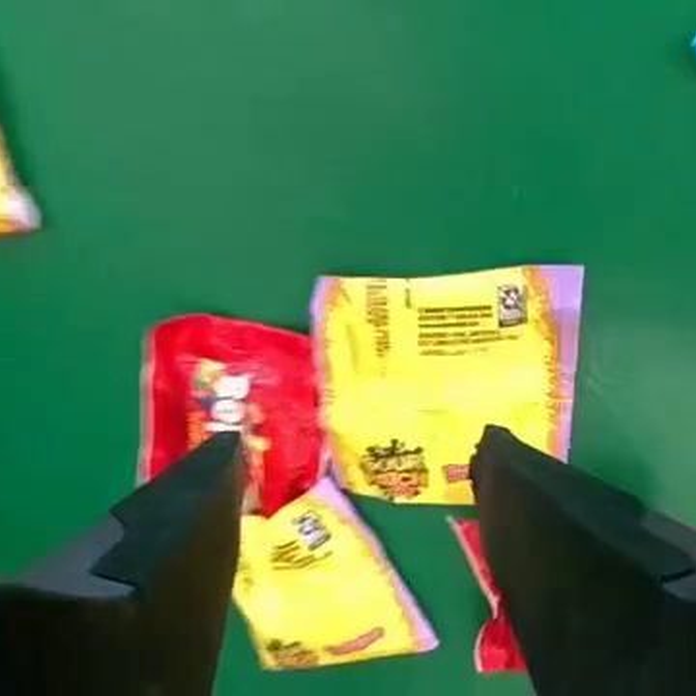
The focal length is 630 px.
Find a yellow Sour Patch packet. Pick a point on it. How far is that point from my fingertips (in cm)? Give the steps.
Where the fingertips would meet: at (366, 457), depth ≈ 10.9 cm
Yellow Sour Patch packet: at (445, 348), depth ≈ 20.0 cm
Forward = object depth - fingertip depth = 20.0 - 10.9 = 9.1 cm
Right of the fingertips ≈ 3.4 cm
Down from the fingertips ≈ -1.9 cm
Total distance = sqrt(forward^2 + right^2 + down^2) = sqrt(9.1^2 + 3.4^2 + (-1.9)^2) = 9.9 cm
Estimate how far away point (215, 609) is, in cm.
8.4
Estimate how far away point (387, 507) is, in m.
0.228
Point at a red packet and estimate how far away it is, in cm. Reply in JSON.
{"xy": [497, 654], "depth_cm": 23.0}
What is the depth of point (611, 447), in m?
0.201
